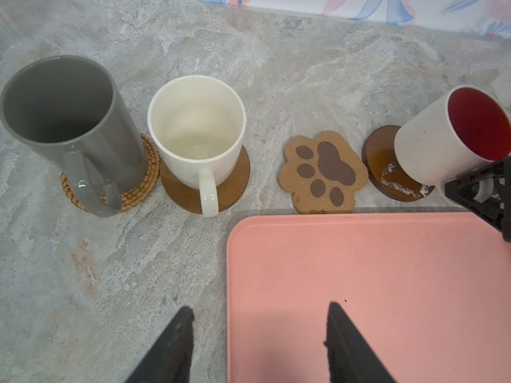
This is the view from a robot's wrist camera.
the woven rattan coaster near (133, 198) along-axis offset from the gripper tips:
17.5 centimetres
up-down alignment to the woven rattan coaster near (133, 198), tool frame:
Down: 5.9 centimetres
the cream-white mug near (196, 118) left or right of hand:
Left
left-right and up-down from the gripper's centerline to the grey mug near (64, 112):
Left: 17.9 centimetres / up: 3.3 centimetres
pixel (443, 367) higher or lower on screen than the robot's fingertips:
Lower
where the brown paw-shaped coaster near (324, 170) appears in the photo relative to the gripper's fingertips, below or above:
Above
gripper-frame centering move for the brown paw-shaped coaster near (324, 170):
Right: 8.8 centimetres / down: 5.3 centimetres
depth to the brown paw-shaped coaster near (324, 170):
32.3 centimetres
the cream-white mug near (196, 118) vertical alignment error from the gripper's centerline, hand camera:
Up: 2.0 centimetres
